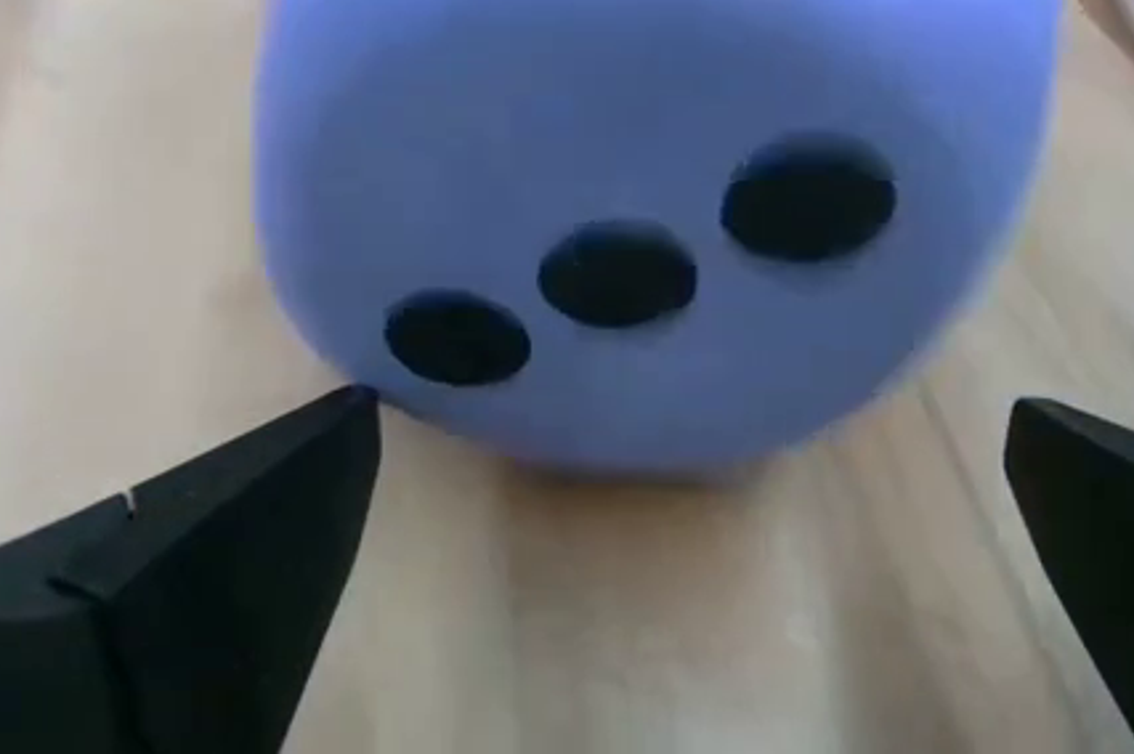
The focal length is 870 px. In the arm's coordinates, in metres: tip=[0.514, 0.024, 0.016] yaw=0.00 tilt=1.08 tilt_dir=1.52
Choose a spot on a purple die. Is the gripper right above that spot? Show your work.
Purple die: pixel (659, 54)
Where the gripper would land: (701, 428)
Offset right in the image ≈ -0.013 m
Offset up in the image ≈ 0.008 m
Image right, in the arm's axes = (cos(yaw), sin(yaw)) = (cos(0.00), sin(0.00)) = (1.000, 0.000)
Image up, in the arm's axes = (-sin(yaw), cos(yaw)) = (0.000, 1.000)
Move = offset right × image right + offset up × image up = -0.013 × (1.000, 0.000) + 0.008 × (0.000, 1.000) = (-0.013, 0.008) m
Goal = tip + move = (0.514, 0.024) + (-0.013, 0.008) = (0.501, 0.032) m
Distance to move = √((-0.013)² + 0.008²) = 0.015 m
Lined up (within 0.02 m)? 0.015 < 0.02, so yes
